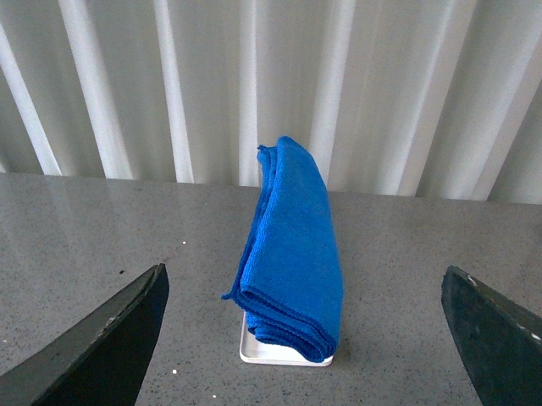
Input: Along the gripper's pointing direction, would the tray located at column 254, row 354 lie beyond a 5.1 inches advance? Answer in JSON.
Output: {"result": true}
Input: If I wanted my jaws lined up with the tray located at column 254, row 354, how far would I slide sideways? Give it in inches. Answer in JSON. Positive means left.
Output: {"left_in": 1.1}
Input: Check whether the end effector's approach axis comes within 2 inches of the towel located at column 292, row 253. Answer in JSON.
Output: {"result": false}
